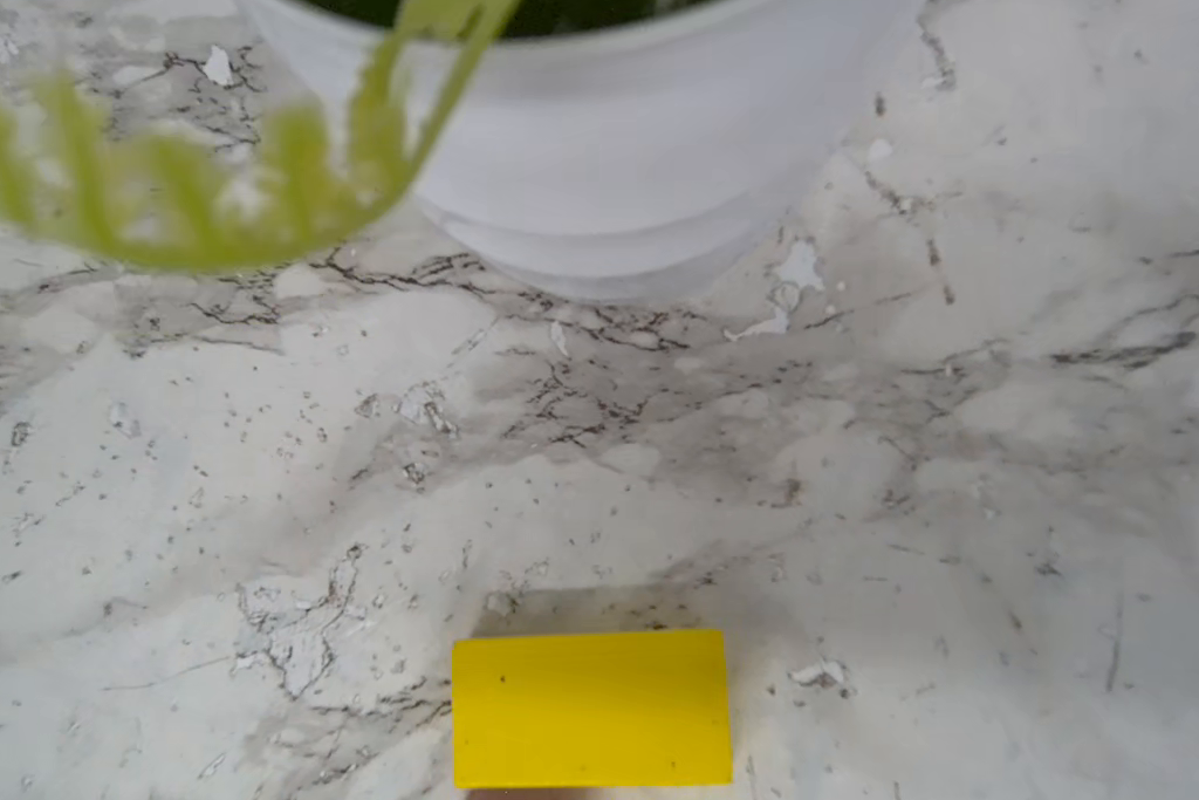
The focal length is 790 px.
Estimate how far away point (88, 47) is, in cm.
24.9
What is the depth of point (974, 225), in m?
0.193
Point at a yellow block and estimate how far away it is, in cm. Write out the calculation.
Location: (590, 709)
Edges: (453, 712), (727, 707)
Apparent size = √((727 − 453)² + (712 − 707)²) = 274 px
True size ≈ 5.9 cm
Distance = focal length × true size / apparent size = 790 × 5.9 / 274 = 17.0 cm
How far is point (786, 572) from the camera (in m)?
0.183
